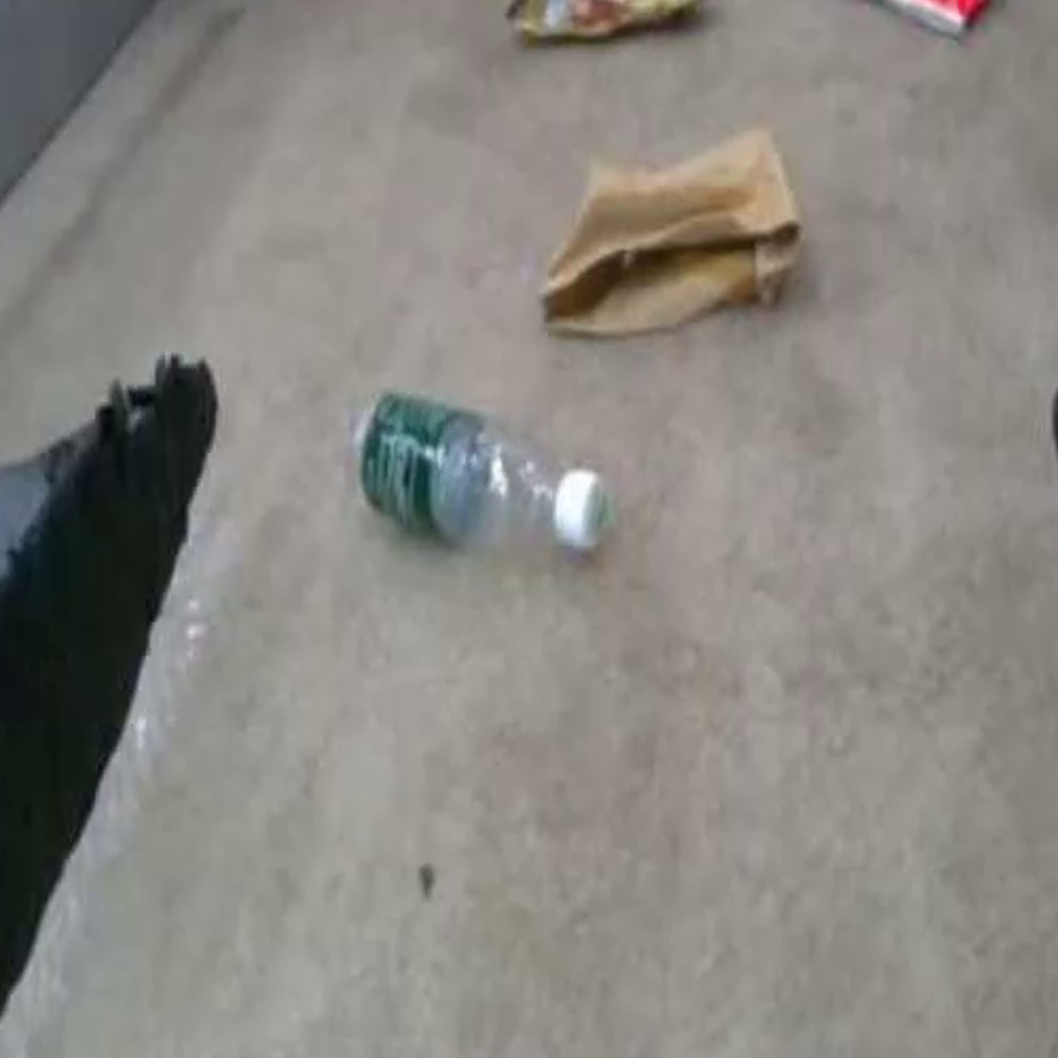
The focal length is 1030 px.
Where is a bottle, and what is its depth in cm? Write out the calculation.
Pixel: (458, 479)
Opposite edges: (353, 436), (602, 532)
Size in pixels = √((602 − 353)² + (532 − 436)²) = 267 px
True size ≈ 16.0 cm
Distance from the camera = focal length × true size / size in pixels = 1030 × 16.0 / 267 = 61.7 cm
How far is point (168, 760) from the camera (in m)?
0.589
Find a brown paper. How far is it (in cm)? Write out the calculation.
Pixel: (682, 240)
Opposite edges: (552, 262), (796, 210)
Size in pixels = √((796 − 552)² + (262 − 210)²) = 249 px
True size ≈ 16.8 cm
Distance from the camera = focal length × true size / size in pixels = 1030 × 16.8 / 249 = 69.5 cm
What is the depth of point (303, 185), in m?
0.981
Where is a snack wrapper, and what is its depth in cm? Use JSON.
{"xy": [555, 7], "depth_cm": 102.6}
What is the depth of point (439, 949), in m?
0.475
